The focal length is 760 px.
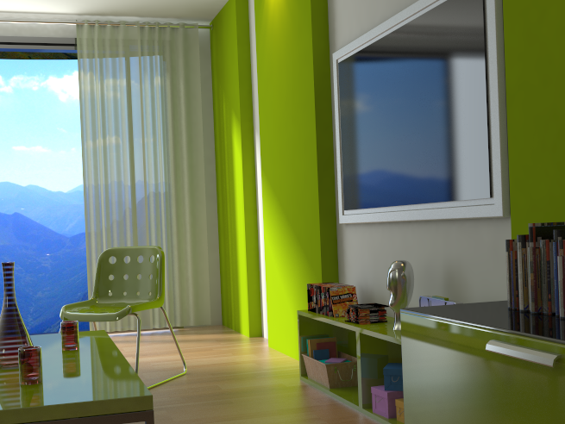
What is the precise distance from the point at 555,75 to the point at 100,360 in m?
1.91

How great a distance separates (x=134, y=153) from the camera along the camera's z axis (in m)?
6.35

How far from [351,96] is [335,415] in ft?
5.40

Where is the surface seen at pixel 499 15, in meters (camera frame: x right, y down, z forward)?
(0.77, -0.70, 2.78)

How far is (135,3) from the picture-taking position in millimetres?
6000

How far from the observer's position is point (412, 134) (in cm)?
339

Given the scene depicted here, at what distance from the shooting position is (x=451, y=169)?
309 centimetres

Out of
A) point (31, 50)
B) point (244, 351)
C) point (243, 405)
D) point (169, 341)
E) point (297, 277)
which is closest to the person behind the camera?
point (243, 405)

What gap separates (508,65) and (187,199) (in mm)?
4181

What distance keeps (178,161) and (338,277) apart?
2.58 m

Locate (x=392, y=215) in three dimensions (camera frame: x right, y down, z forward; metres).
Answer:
(0.51, 0.02, 3.59)

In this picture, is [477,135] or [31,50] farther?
[31,50]

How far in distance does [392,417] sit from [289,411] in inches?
19.7

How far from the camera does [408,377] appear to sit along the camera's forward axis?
222cm

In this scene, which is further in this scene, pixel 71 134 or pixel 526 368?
pixel 71 134

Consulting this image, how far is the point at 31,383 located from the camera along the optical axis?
8.18 ft

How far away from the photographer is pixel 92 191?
6216 millimetres

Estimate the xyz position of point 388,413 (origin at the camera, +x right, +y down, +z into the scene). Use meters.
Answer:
(0.44, 0.84, 3.17)

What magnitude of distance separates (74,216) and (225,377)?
8.56 meters

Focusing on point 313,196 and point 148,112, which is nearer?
point 313,196

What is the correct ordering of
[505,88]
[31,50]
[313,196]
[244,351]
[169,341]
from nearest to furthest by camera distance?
[505,88], [313,196], [244,351], [169,341], [31,50]

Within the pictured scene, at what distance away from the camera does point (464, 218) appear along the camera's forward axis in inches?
119

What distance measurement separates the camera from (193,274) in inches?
254
